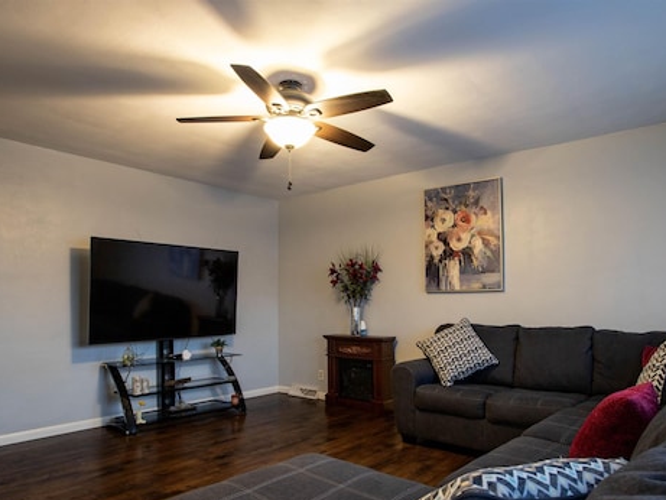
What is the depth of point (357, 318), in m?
5.160
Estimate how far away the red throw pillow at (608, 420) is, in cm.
132.2
